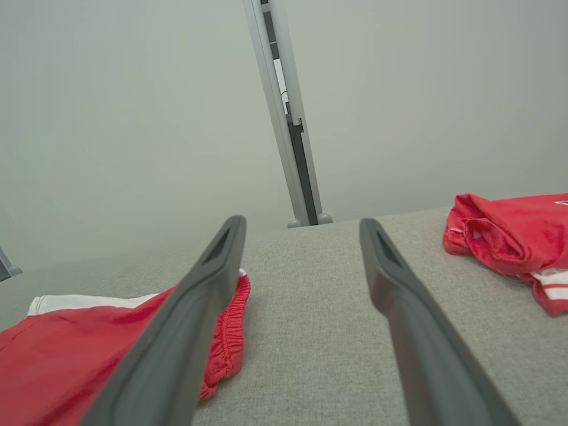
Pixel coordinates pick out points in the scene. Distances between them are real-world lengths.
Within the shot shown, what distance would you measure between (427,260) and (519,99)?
1.823 feet

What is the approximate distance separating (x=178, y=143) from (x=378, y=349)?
70.0cm

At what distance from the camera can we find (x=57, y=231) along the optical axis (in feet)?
3.071

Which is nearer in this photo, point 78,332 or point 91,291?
point 78,332

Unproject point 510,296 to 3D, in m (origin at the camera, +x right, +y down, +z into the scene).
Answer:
(0.199, 0.074, 0.236)

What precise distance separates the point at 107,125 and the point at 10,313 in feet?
1.656

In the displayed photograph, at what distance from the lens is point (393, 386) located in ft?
0.643

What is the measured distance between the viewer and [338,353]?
0.230 m

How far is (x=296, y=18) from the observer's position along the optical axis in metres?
0.614

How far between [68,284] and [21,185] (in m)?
0.620

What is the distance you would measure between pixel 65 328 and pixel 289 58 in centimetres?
62.5

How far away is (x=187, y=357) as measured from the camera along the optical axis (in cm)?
6.3

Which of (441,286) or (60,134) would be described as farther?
(60,134)

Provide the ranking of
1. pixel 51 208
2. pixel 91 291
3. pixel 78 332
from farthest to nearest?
pixel 51 208 > pixel 91 291 > pixel 78 332

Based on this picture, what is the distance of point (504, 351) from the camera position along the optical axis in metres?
0.196

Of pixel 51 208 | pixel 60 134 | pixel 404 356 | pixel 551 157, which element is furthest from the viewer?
pixel 51 208

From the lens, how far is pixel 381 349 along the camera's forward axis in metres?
0.223

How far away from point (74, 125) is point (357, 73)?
0.737 meters

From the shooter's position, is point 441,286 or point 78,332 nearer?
point 441,286

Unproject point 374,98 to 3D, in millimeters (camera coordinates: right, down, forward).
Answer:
(209, -264, 647)

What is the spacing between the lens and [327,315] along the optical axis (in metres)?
0.268

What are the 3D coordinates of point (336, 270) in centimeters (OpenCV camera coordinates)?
(6.1, 6.6, 33.0)

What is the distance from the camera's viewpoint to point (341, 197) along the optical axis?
758 millimetres
